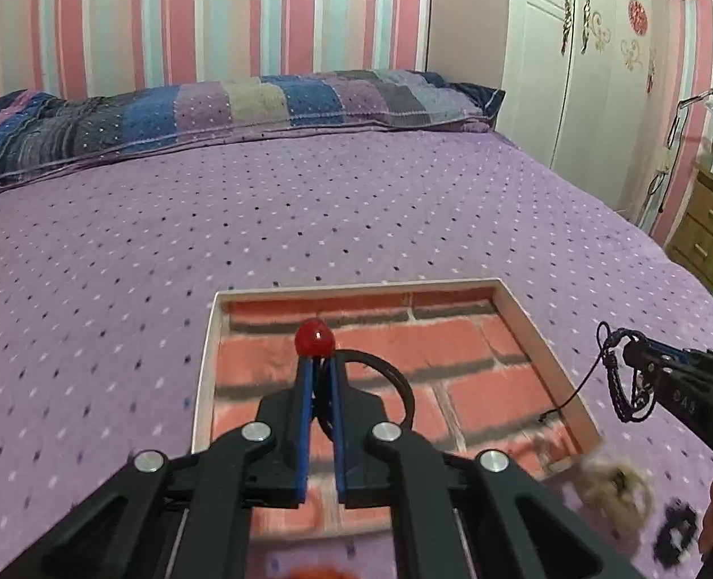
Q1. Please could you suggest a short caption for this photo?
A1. Gripper holding a red-beaded band over a tray

Q2. please estimate depth for the shallow white-rimmed tray at (x=539, y=340)
A2. ~331 mm

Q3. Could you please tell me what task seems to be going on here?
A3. A gripper seems to be moving a black loop with a red bead over a shallow tray on a bed.

Q4. The red bead at (x=314, y=337): more than 200 mm from the lens or not?
A4. no

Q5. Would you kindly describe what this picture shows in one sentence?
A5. A black gripper holds a dark band with a shiny red ball above a brick-patterned tray on a purple dotted bedspread, with a second black device at the right and a white wardrobe and striped wall behind.

